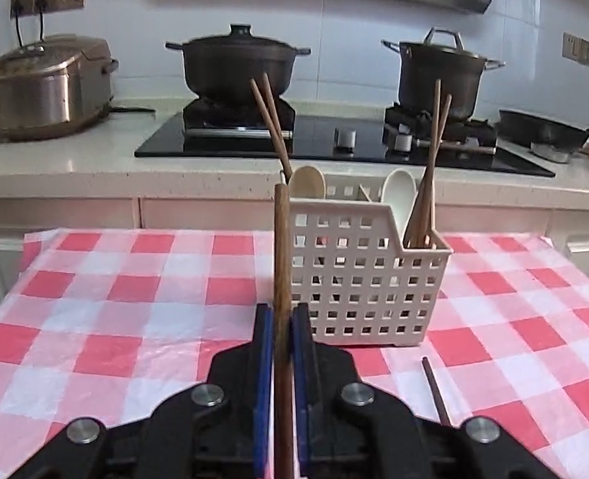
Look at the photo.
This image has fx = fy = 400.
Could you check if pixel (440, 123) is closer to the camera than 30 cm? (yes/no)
No

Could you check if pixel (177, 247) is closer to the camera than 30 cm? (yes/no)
No

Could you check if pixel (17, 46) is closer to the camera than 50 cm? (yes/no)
No

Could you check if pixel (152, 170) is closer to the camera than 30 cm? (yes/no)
No

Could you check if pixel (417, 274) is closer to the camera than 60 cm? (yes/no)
Yes

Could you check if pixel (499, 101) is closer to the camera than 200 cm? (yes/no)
Yes

